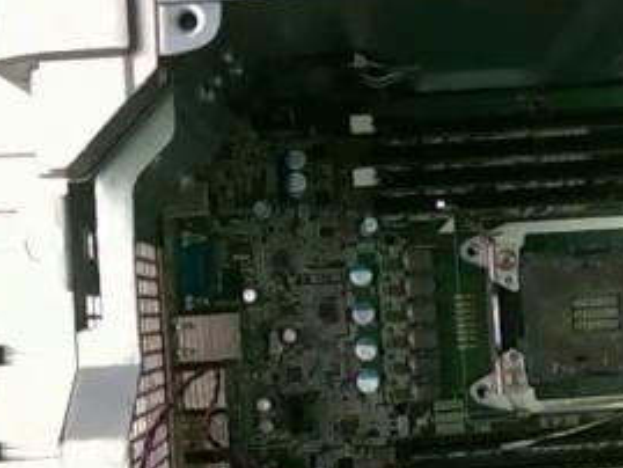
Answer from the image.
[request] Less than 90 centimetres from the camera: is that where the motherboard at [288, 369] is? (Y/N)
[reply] Y
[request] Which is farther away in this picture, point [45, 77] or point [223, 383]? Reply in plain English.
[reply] Of point [45, 77] and point [223, 383], the more remote from the camera is point [223, 383].
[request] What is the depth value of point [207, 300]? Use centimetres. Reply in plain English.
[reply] Looking through the camera, point [207, 300] is about 36.0 centimetres away.
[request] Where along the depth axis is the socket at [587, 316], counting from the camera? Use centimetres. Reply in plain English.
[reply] Relative to the camera, the socket at [587, 316] sits at a depth of 35.4 centimetres.
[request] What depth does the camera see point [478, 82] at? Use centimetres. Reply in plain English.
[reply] The scene depth at point [478, 82] is 35.7 centimetres.
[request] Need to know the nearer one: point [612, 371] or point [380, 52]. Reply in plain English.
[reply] The nearer to the camera, of point [612, 371] and point [380, 52], is point [380, 52].
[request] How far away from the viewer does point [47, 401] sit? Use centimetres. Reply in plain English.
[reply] In this image, the depth of point [47, 401] is roughly 38.3 centimetres.
